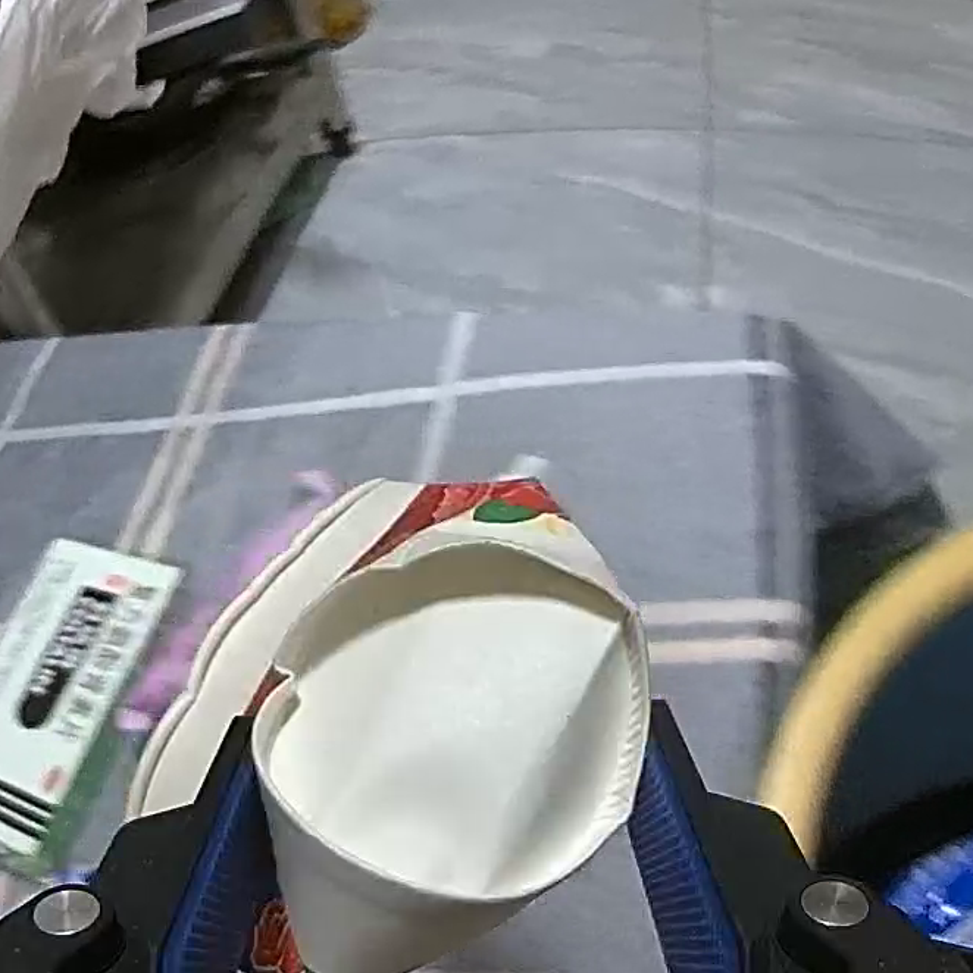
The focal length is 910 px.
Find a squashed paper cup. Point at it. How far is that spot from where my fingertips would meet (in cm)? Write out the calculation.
Where the fingertips would meet: pixel (465, 759), depth ~ 12.9 cm
Squashed paper cup: pixel (449, 685), depth ~ 10.8 cm
Ahead = object depth - fingertip depth = 10.8 - 12.9 = -2.1 cm
Right of the fingertips ~ -0.2 cm
Down from the fingertips ~ -1.5 cm
Straight-line distance = sqrt(ahead**2 + right**2 + down**2) = sqrt((-2.1)**2 + (-0.2)**2 + (-1.5)**2) = 2.6 cm
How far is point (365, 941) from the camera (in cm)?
9.6
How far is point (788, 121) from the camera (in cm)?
89.0
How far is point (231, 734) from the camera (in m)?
0.109
